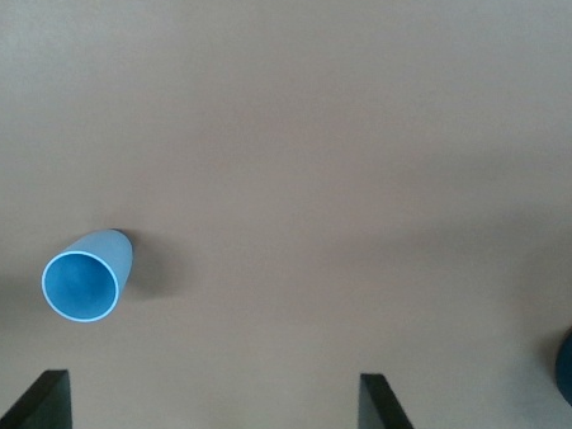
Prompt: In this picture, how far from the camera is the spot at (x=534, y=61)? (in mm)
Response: approx. 531 mm

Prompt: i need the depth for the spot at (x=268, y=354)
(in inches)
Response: approx. 24.6 in

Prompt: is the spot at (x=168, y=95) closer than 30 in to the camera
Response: yes

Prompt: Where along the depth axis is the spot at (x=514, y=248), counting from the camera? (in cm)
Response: approx. 59.3 cm

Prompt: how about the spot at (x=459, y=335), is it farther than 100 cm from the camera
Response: no

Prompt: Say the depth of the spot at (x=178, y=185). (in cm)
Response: approx. 55.7 cm

